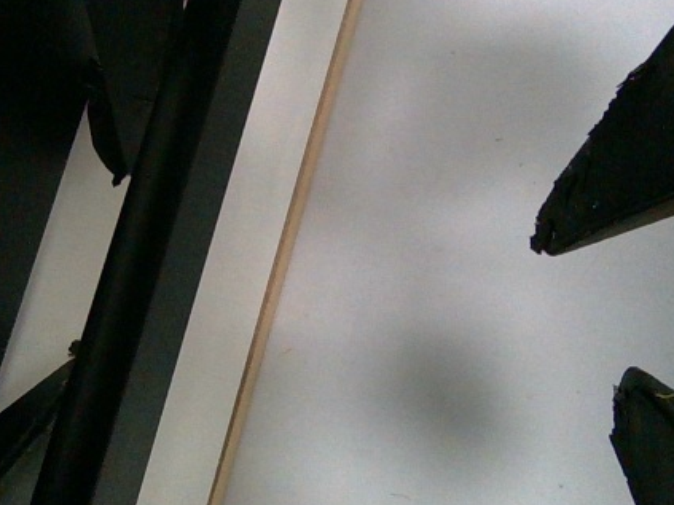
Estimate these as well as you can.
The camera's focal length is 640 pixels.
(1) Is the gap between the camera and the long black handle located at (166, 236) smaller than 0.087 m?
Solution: Yes
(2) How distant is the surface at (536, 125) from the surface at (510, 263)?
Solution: The Euclidean distance from the surface at (510, 263) to the surface at (536, 125) measures 0.049 m.
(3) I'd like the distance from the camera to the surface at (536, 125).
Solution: By my estimate, the surface at (536, 125) is 0.222 m from the camera.
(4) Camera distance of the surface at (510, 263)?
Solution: The surface at (510, 263) has a depth from the camera of 0.216 m.
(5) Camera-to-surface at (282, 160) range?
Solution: The range from the camera to the surface at (282, 160) is 0.209 m.
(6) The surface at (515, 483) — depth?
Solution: The depth of the surface at (515, 483) is 0.205 m.
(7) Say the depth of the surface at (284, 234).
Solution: The camera is separated from the surface at (284, 234) by 0.230 m.
